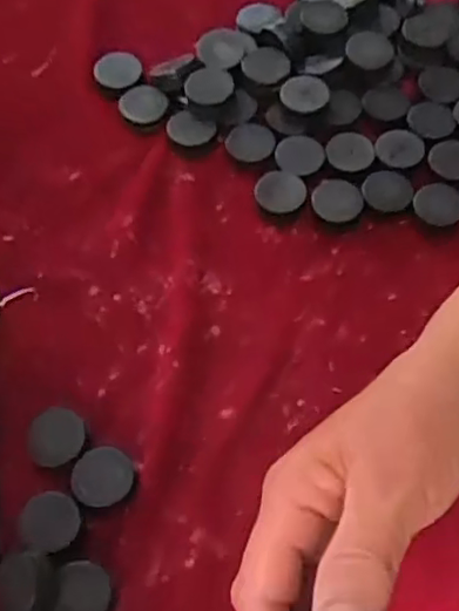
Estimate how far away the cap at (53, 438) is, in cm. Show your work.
Opposite edges: (56, 407), (56, 468)
True size ≈ 3.4 cm
Size in pixels = 468 - 407 = 61 px
Focal length ≈ 720 px
Distance = focal length × true size / size in pixels = 720 × 3.4 / 61 = 40.1 cm
